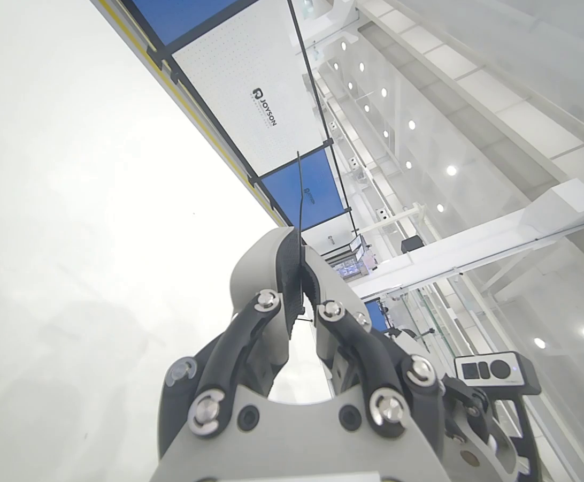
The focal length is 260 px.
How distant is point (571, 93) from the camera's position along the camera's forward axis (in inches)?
120.43

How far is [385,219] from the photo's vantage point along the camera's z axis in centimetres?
576.6

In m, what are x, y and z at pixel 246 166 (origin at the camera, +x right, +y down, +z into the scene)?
(-0.501, -0.817, 2.693)

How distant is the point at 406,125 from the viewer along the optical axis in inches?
225.01

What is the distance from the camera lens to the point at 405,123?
572.5 centimetres

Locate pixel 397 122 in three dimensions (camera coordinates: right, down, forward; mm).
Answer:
(2581, -2889, 5852)

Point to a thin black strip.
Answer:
[300, 188]

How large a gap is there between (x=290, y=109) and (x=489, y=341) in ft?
18.57

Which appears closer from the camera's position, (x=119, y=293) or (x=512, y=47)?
(x=119, y=293)

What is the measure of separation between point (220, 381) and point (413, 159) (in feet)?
22.73

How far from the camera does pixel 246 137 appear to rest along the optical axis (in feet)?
7.87

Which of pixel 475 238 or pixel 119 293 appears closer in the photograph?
pixel 119 293

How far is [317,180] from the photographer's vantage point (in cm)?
313.6

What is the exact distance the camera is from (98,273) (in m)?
0.17

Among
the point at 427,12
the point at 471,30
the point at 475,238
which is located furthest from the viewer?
the point at 427,12

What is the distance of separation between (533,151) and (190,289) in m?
4.98

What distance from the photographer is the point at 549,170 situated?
3.28 metres

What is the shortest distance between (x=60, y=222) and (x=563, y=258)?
495.7 cm
